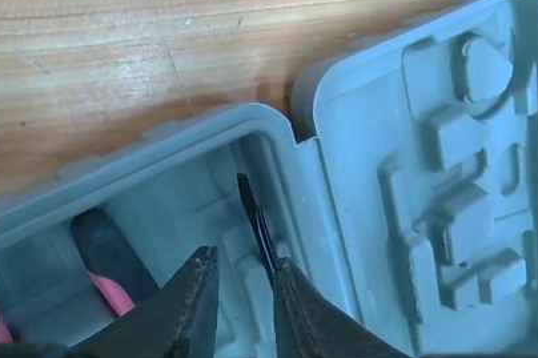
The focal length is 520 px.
Prompt: Please say whether the moulded grey case seen at (x=422, y=190) lies to the right of the robot's hand. Answer yes or no.
Response: yes

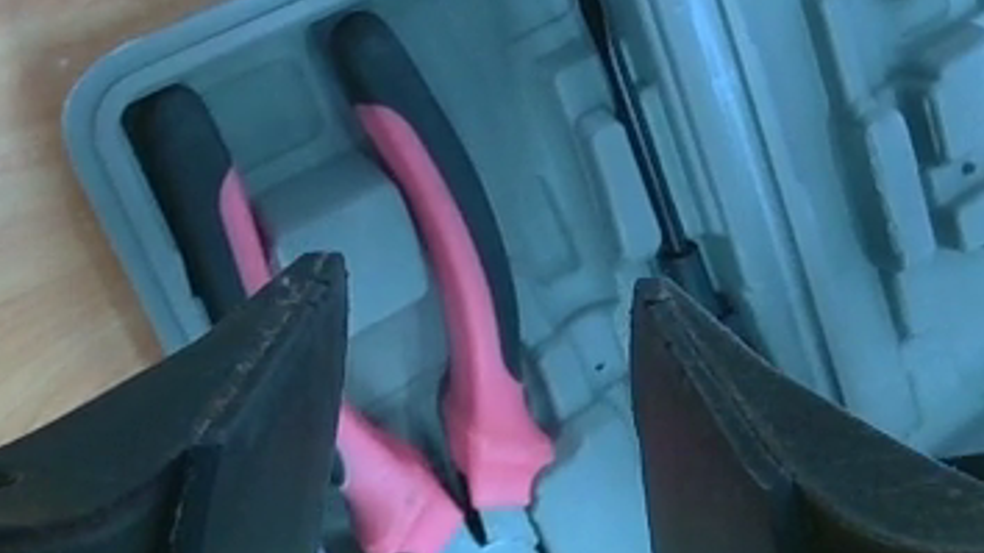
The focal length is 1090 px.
Prompt: Please say whether the grey tool case seen at (x=907, y=62) lies to the right of the robot's hand. Answer yes or no.
Response: yes

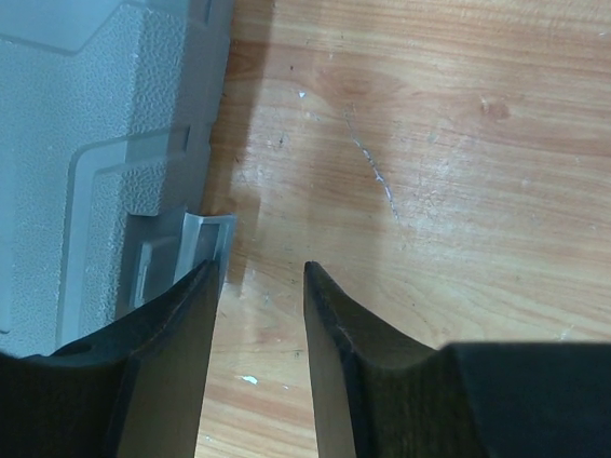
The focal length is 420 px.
Prompt: Please say whether the grey tool case seen at (x=80, y=69) lies to the right of the robot's hand. Answer yes or no.
Response: no

